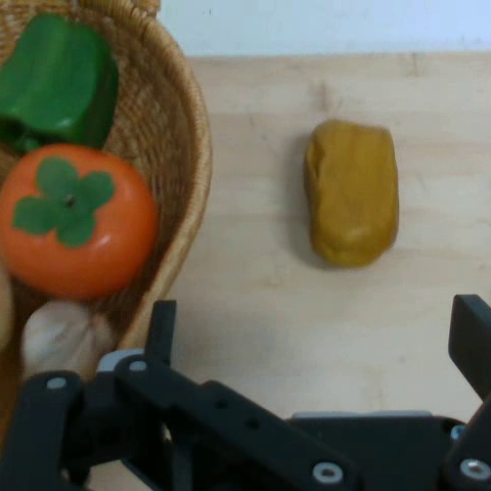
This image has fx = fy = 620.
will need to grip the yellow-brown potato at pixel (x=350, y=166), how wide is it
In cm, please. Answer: Looks like 5.1cm.
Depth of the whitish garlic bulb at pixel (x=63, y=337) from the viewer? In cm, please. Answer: I'd estimate 32.7cm.
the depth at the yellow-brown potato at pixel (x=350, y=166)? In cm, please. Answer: Estimated at 35.8cm.
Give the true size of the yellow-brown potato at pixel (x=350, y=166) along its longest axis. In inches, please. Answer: It comes to about 3.4in.
